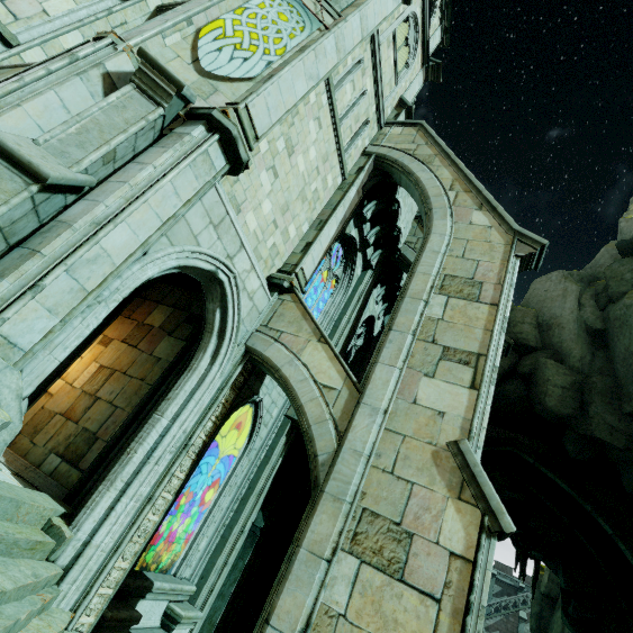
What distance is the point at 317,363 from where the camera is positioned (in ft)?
25.4

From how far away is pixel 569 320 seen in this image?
16856 mm

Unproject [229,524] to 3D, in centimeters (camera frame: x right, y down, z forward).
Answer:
(-236, 569, 1021)

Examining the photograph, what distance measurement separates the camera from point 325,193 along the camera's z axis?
1109 cm

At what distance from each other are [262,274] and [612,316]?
52.1 feet

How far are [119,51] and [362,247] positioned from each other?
10.2 metres

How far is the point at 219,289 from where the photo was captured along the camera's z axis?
765cm

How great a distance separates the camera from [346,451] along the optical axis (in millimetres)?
6353

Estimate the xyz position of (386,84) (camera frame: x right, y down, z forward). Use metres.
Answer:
(2.66, -8.83, 13.28)

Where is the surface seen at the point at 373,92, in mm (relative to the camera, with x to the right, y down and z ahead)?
(2059, -7998, 12479)

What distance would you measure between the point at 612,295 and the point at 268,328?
1638 centimetres

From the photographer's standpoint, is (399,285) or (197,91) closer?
(197,91)

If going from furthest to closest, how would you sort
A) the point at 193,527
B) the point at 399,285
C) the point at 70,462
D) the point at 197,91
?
1. the point at 399,285
2. the point at 193,527
3. the point at 70,462
4. the point at 197,91

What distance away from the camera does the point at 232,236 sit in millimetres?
7291

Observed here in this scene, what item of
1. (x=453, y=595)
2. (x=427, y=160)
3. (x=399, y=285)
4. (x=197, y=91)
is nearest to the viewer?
(x=453, y=595)

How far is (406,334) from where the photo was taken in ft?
24.8

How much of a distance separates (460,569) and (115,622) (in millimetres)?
5921

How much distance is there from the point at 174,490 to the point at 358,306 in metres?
9.09

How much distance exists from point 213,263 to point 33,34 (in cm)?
729

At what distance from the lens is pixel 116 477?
659 cm

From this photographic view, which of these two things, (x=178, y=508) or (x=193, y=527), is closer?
(x=193, y=527)

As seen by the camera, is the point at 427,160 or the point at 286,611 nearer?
the point at 286,611

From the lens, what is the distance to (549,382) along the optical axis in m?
15.7
